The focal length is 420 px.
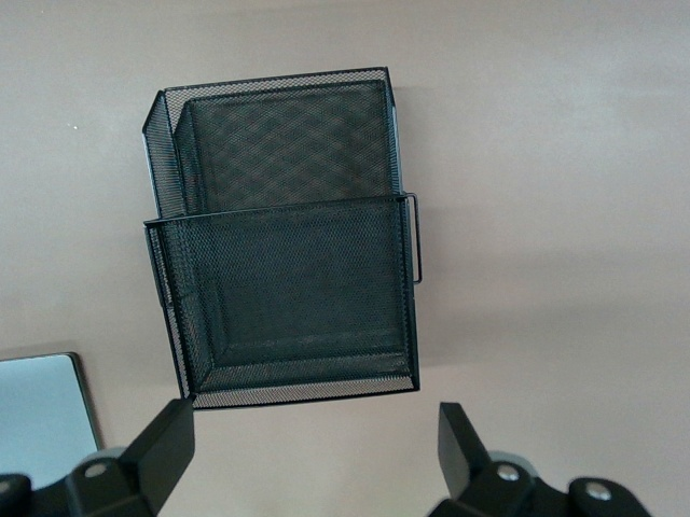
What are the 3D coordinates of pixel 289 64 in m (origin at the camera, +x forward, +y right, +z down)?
(0.503, -0.071, -0.238)

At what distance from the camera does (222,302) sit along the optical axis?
0.553m

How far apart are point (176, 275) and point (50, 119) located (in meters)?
0.286

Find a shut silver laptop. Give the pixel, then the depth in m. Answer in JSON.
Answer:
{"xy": [39, 415], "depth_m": 0.586}

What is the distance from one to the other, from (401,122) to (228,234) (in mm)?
261

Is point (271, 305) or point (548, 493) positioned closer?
point (548, 493)

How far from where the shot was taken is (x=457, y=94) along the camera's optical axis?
50.8cm

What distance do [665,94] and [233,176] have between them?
1.784ft

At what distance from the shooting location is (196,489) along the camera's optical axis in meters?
0.618

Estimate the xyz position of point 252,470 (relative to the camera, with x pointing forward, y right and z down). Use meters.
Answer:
(0.611, -0.140, 0.310)

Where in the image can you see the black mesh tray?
[281,210]

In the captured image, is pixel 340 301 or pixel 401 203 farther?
pixel 340 301

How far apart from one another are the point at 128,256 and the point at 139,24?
0.286 meters

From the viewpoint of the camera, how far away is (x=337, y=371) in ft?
1.554

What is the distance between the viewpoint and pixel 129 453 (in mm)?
115

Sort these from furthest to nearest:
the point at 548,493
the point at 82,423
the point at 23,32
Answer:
the point at 82,423
the point at 23,32
the point at 548,493

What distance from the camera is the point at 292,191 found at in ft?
1.747

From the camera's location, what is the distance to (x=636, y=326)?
0.566 metres

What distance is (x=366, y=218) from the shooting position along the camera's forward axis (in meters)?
0.536
